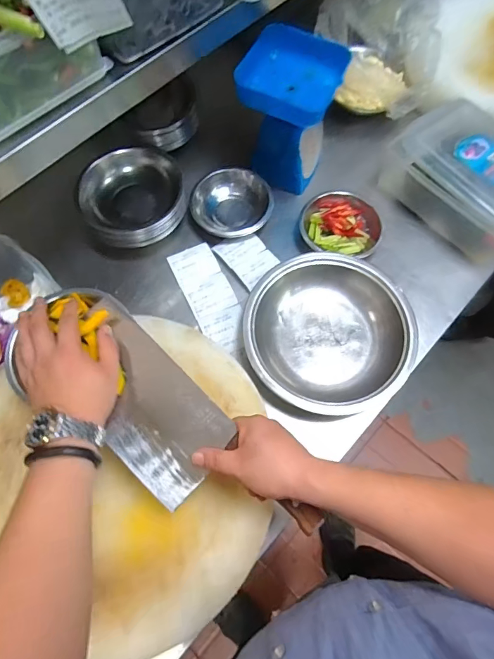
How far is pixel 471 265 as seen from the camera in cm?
71.9

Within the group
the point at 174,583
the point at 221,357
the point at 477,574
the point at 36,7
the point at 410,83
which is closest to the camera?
the point at 477,574

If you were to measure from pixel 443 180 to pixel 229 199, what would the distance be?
0.371 meters

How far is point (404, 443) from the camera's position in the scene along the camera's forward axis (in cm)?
131.9

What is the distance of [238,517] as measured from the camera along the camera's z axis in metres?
0.483

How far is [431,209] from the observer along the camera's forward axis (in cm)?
73.8

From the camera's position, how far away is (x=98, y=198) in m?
0.706

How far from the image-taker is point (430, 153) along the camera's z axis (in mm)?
681

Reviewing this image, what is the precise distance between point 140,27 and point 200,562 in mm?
630

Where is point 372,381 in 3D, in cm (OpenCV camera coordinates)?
(19.7, 8.2, 63.2)

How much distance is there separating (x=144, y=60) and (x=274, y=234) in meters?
0.334

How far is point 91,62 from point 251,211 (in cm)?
36.6

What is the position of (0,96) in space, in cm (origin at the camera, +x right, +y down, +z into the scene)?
(-26.2, -24.7, 42.8)

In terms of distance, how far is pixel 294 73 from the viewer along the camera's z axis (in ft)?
2.220

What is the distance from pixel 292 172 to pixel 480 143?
324 millimetres

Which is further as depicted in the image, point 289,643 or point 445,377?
point 445,377

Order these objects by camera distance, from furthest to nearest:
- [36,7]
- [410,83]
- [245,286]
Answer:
[410,83] > [245,286] > [36,7]

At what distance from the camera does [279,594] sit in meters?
1.199

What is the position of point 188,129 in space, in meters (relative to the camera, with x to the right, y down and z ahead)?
(-0.114, -0.393, 0.790)

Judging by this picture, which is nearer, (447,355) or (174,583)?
(174,583)

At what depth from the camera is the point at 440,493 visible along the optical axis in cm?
32.4

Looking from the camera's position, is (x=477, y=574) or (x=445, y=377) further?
(x=445, y=377)

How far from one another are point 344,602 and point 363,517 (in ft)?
0.236
